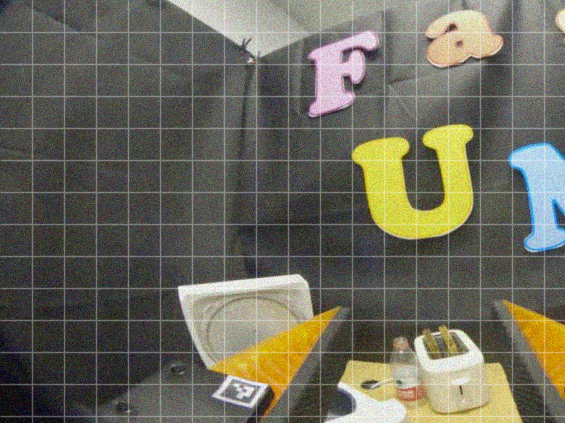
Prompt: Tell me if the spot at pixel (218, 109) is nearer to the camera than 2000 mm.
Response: yes

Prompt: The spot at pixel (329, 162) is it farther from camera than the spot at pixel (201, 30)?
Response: no

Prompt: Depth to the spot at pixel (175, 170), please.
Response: Depth: 1059 mm.

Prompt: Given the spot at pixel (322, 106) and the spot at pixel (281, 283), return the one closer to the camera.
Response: Going with the spot at pixel (281, 283).

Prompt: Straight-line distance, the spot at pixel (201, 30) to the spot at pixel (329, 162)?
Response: Best guess: 942 mm.

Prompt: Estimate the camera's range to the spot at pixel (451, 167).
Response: 705 mm or so.

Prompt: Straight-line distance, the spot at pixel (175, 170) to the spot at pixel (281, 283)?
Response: Estimated: 679 mm.

